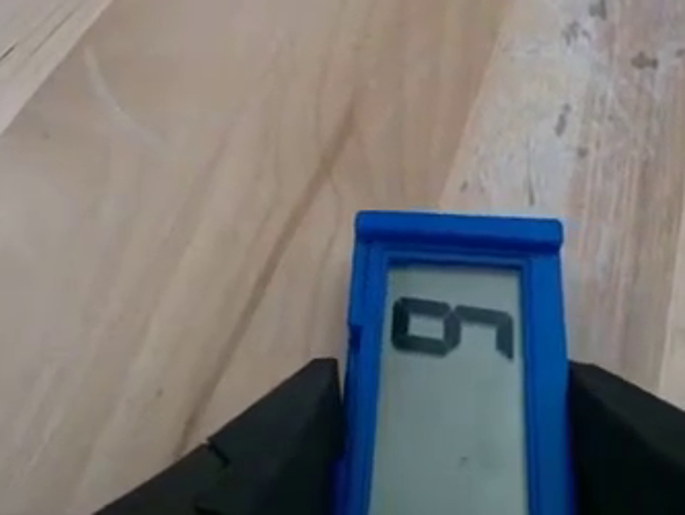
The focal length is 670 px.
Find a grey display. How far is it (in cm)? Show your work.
Pixel: (447, 505)
Edges: (378, 414), (522, 421)
Apparent size = √((522 − 378)² + (421 − 414)²) = 144 px
Real size ≈ 2.1 cm
Distance from the camera = focal length × real size / apparent size = 670 × 2.1 / 144 = 9.8 cm
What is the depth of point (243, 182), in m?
0.121
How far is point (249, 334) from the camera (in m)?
0.109
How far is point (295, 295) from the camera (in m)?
0.112
